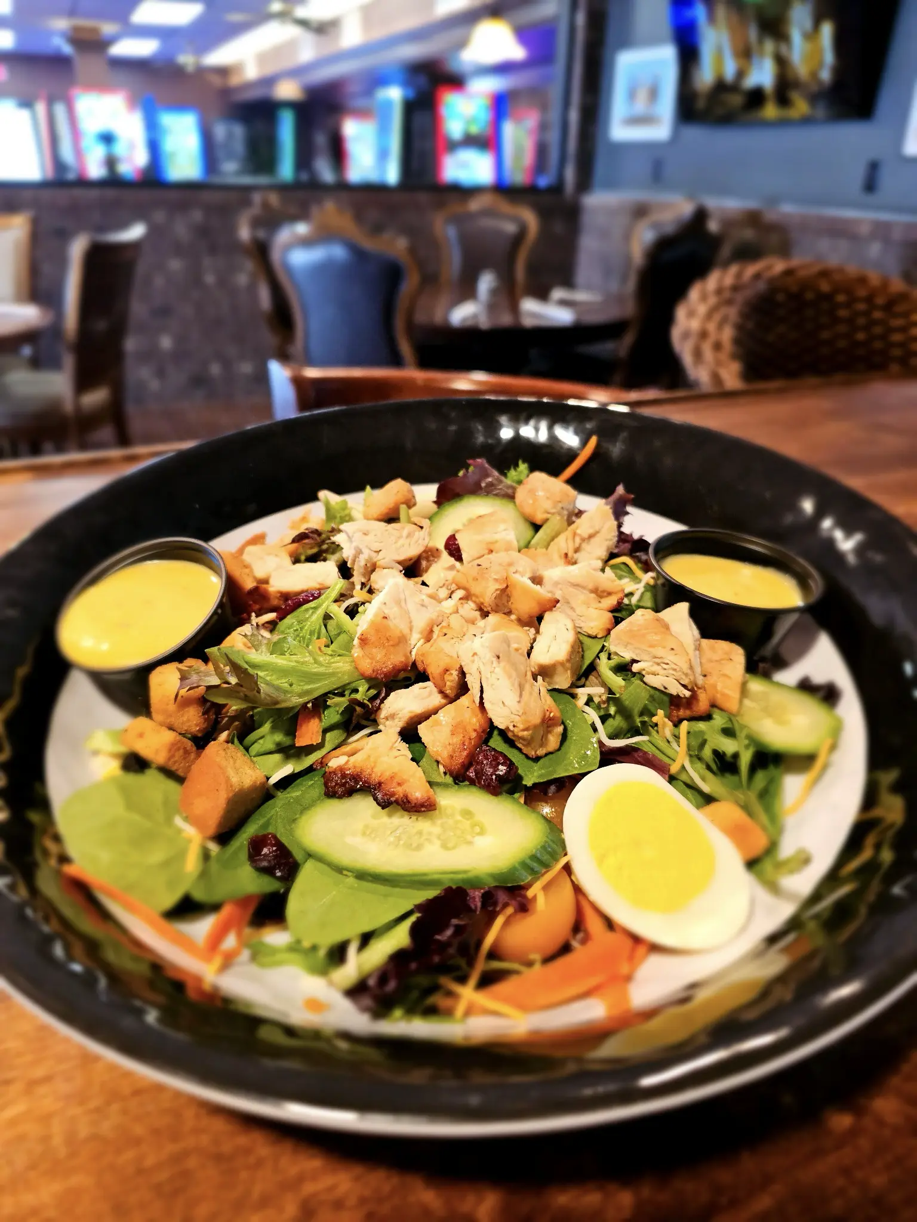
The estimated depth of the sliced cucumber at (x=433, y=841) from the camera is 29.2 centimeters.
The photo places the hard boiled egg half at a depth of 29.8 centimeters.
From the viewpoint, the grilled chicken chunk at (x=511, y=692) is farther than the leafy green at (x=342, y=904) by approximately 4.3 centimeters.
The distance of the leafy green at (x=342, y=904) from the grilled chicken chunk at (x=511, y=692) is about 8.1 centimeters.
